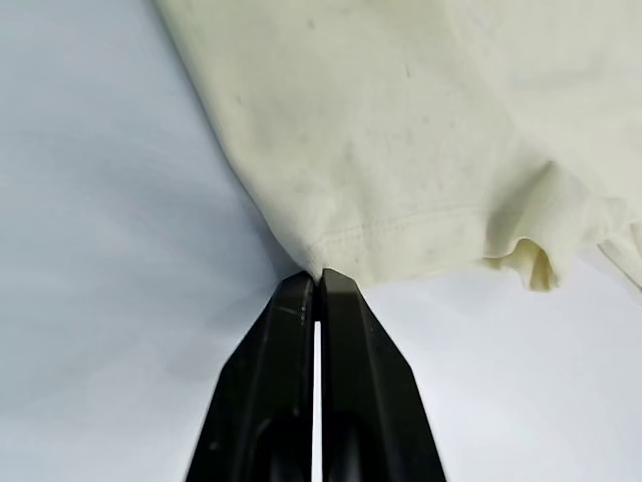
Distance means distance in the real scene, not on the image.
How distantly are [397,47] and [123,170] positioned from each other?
0.079 m

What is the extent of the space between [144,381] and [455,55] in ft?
0.425

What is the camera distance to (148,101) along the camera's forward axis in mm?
69

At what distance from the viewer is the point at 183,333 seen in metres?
0.078

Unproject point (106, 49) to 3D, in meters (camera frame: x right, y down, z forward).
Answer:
(-0.046, -0.045, 0.065)

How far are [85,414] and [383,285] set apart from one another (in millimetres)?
89

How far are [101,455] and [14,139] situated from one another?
7.4 cm

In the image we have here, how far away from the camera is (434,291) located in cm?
11.5

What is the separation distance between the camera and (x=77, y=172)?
6.5 centimetres

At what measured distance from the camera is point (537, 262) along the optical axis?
109 mm

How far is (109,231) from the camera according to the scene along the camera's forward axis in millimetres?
69

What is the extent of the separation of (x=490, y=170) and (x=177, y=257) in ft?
0.356

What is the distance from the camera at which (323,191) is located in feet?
0.286

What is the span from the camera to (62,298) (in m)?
0.067

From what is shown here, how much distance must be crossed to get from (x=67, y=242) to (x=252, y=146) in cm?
4.7

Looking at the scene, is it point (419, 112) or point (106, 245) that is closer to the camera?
point (106, 245)

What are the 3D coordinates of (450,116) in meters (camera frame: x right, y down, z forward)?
(0.044, -0.047, 0.102)

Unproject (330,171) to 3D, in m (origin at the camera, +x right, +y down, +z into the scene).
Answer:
(0.003, -0.025, 0.087)

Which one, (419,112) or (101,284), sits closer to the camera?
(101,284)

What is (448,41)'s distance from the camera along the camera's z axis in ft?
0.305

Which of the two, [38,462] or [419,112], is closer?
[38,462]
